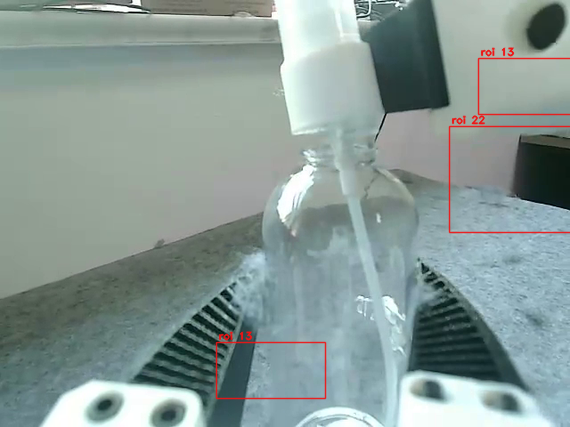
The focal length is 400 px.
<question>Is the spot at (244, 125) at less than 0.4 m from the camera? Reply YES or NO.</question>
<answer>NO</answer>
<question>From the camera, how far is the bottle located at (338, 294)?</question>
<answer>Approx. 0.109 m</answer>
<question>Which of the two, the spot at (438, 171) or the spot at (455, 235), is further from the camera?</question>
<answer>The spot at (438, 171)</answer>
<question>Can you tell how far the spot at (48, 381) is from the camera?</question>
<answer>Approx. 0.305 m</answer>
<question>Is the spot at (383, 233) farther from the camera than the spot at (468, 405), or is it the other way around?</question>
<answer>The spot at (383, 233)</answer>
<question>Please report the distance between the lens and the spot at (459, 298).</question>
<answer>Approx. 0.104 m</answer>
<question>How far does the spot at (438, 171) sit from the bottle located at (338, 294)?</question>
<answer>Approx. 0.838 m</answer>
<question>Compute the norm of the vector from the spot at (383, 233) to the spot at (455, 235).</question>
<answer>Approx. 0.436 m</answer>
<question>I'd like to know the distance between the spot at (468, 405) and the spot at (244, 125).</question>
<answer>Approx. 0.502 m</answer>
